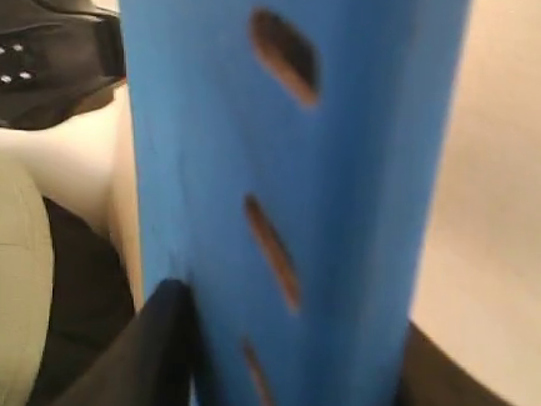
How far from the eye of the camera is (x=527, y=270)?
7.91 inches

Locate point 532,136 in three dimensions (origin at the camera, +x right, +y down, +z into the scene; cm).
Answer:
(8.6, -2.2, 20.2)

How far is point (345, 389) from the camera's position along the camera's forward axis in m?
0.069

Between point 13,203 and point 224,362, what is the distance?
0.683m

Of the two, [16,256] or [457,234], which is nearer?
[457,234]

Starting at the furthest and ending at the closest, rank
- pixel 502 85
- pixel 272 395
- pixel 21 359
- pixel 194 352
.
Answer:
pixel 21 359, pixel 502 85, pixel 194 352, pixel 272 395

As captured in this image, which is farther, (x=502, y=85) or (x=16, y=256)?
(x=16, y=256)

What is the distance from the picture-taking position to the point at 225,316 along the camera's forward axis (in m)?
0.090

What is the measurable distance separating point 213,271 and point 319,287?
0.032 meters

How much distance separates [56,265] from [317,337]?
2.294 ft

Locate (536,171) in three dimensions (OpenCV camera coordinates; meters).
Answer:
(0.086, -0.010, 0.201)

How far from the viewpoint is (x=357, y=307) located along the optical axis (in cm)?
6.4

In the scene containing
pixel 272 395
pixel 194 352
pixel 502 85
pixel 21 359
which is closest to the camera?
pixel 272 395

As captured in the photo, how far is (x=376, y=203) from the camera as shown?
5.8 centimetres

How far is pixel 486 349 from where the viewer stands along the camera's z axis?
0.214 metres

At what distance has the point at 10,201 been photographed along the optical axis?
716 millimetres

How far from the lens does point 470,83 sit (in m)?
0.231

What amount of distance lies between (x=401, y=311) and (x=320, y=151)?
0.073ft

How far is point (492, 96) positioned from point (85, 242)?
631 millimetres

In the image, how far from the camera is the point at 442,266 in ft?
0.775

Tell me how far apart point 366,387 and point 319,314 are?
0.039ft

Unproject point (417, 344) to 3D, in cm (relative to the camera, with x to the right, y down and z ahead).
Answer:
(2.1, 2.0, 9.1)
